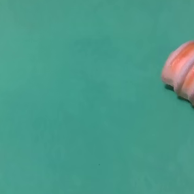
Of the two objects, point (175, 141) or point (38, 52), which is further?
point (38, 52)

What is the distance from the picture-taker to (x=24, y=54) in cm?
43.9

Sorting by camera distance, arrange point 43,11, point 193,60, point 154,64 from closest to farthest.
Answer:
point 193,60
point 154,64
point 43,11

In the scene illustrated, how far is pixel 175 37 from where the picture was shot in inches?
18.04

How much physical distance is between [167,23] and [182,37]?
25 millimetres

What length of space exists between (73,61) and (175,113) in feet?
0.388

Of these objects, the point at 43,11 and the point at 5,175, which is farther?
the point at 43,11

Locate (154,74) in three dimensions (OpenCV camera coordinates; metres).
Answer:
(0.059, -0.023, 0.430)

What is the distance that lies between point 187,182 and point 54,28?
0.717 feet

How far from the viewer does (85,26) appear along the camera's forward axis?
46.4 cm

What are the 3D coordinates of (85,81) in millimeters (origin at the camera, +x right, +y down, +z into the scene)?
(-12, -16, 422)

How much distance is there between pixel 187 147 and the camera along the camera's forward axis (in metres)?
0.386

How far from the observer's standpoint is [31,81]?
41.9 cm

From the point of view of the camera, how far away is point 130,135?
1.278 feet

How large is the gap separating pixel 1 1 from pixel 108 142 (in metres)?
0.220

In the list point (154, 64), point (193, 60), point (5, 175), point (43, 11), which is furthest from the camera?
point (43, 11)

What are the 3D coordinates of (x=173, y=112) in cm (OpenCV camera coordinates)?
(7.4, 1.5, 40.6)

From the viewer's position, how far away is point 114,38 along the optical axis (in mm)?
455

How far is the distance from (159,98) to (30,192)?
15.6cm

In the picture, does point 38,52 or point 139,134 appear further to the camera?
point 38,52

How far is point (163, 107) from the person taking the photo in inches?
16.09

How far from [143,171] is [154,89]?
0.298 feet

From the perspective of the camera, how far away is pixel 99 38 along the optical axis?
455mm
